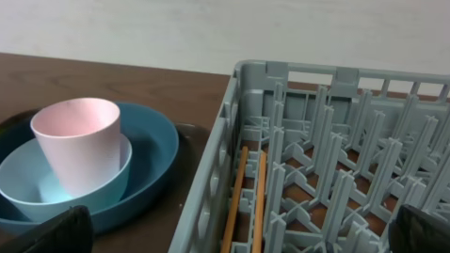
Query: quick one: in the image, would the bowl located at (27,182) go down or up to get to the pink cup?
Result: up
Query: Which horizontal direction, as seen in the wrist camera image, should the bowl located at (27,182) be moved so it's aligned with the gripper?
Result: right
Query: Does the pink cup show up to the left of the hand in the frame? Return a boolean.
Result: true
